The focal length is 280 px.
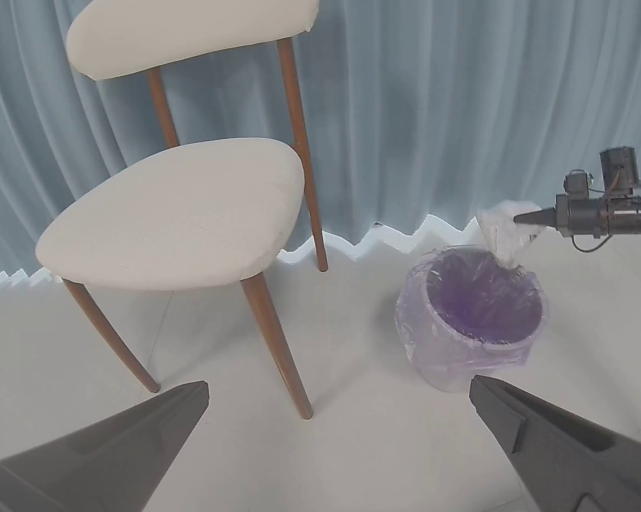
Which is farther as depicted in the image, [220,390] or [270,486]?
[220,390]

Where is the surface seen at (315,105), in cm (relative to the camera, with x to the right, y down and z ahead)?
(-1.6, -38.4, 66.5)

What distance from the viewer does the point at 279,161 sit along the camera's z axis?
0.408 metres

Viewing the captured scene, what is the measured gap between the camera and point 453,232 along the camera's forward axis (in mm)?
915

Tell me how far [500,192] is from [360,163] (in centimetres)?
52.4

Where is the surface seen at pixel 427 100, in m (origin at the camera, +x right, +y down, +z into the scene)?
(0.254, -0.373, 0.593)

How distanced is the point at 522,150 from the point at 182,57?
933 mm

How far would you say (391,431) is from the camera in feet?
1.632

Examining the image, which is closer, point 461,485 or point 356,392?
point 461,485

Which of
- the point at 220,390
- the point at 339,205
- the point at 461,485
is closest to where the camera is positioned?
the point at 461,485

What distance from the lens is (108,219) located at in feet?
1.072

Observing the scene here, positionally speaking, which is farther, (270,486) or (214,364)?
(214,364)

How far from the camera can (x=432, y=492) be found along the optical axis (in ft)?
1.284

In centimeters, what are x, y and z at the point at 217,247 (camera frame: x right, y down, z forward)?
(-10.3, -0.8, 27.2)

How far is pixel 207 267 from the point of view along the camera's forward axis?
259 millimetres

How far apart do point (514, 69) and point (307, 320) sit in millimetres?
888

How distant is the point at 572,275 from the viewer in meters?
0.707

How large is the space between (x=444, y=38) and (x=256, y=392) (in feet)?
3.089

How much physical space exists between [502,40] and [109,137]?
1.006 meters

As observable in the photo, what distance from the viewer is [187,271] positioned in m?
0.258

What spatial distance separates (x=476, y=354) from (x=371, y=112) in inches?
23.11

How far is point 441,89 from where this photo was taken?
61.0 cm

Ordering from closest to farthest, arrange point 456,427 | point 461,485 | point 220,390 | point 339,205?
point 461,485 → point 456,427 → point 220,390 → point 339,205
